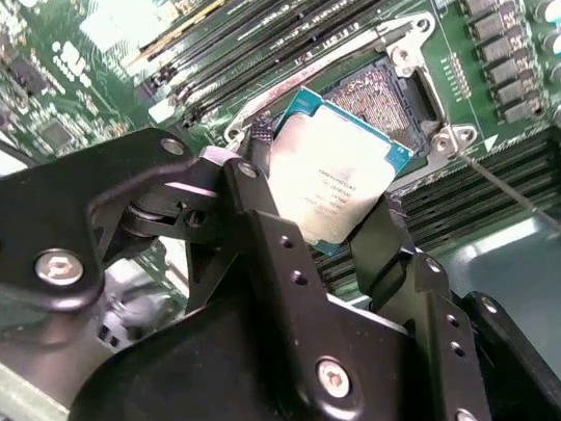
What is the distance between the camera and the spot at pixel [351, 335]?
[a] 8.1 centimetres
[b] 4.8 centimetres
[a]
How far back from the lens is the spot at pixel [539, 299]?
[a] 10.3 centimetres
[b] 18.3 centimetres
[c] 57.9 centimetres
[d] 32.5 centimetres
[b]
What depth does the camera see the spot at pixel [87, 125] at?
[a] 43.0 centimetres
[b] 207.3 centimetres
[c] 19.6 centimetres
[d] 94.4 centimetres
[c]
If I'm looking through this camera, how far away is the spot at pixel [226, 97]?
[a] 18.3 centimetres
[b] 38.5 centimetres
[a]
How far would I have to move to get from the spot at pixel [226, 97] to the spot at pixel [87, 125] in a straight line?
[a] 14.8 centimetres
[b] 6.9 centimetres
[b]
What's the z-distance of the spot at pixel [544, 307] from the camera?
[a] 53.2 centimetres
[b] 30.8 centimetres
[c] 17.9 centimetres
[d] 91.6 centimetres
[c]
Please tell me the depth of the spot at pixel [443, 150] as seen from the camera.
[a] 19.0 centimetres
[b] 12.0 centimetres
[a]
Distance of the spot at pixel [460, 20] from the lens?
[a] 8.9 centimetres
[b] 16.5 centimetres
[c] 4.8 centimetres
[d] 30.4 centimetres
[b]
